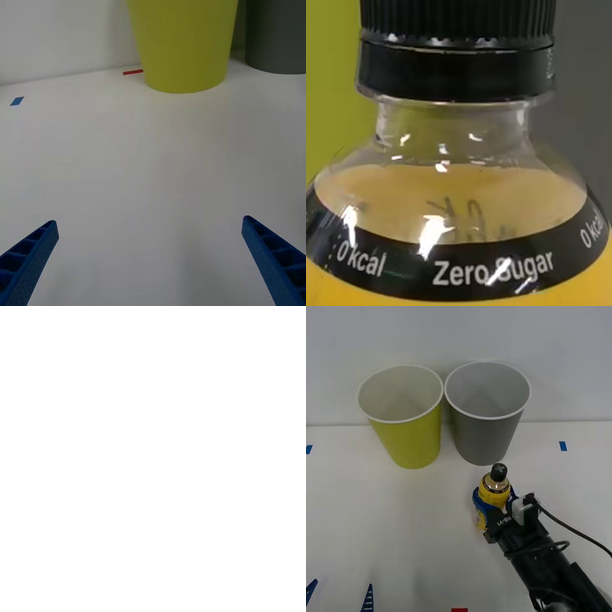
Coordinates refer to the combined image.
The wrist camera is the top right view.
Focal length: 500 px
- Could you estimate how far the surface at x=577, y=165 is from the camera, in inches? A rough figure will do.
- Approx. 9 inches.
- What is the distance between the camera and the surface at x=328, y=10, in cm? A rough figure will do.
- Approx. 27 centimeters.
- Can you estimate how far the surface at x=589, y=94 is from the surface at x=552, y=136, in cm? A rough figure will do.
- Approx. 3 centimeters.
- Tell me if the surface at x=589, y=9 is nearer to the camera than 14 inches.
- Yes.
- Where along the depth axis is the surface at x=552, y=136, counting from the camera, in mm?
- Approx. 233 millimeters.
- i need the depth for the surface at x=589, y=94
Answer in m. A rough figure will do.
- Approx. 0.22 meters.
